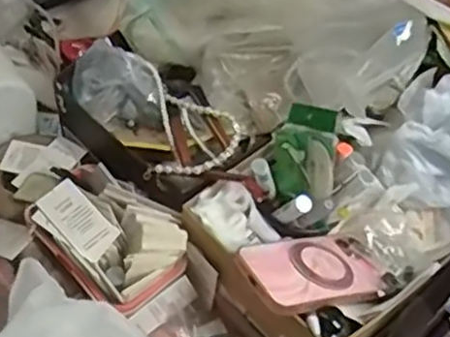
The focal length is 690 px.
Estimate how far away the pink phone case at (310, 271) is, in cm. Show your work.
Opposite edges: (253, 284), (373, 263)
Real size ≈ 10.6 cm
Apparent size = √((373 - 253)² + (284 - 263)²) = 122 px
Depth = focal length · real size / apparent size = 690 · 10.6 / 122 = 60.0 cm
